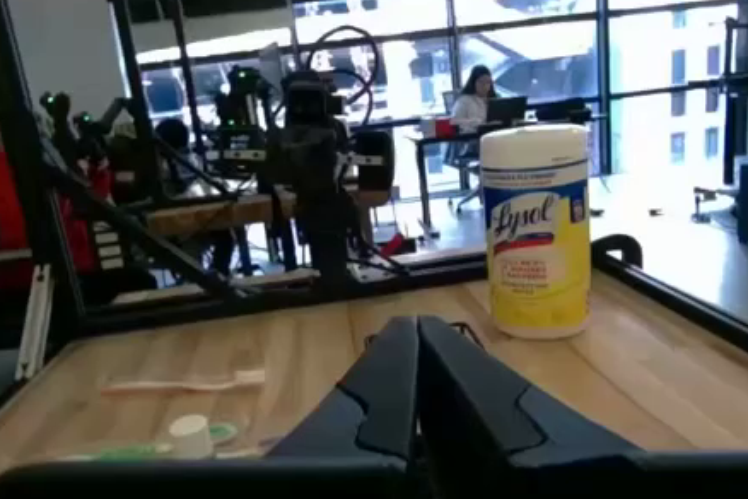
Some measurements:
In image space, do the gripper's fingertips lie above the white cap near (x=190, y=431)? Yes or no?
Yes
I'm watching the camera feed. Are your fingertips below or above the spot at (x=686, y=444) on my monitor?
Above
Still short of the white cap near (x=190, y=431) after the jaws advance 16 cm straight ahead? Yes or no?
Yes
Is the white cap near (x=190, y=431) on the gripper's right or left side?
Left
